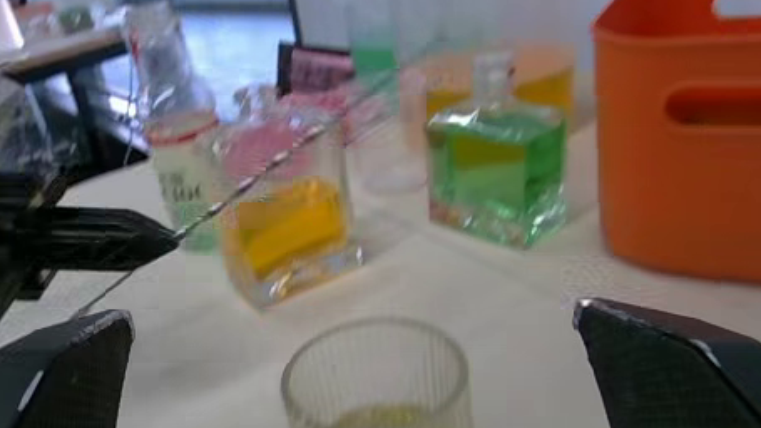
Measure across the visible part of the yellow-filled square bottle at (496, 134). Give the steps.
Actual size ≈ 13.3 cm
Edge pixels: (496, 52), (496, 241)
Apparent size = 241 − 52 = 189 px
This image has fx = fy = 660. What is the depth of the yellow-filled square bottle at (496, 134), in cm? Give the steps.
Distance = focal length × actual size / apparent size = 660 × 13.3 / 189 = 46.4 cm
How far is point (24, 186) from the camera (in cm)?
33.1
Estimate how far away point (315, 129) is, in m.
0.440
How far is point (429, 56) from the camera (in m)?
0.616
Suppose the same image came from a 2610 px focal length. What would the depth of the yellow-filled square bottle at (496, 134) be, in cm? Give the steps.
Distance = focal length × actual size / apparent size = 2610 × 13.3 / 189 = 183.7 cm
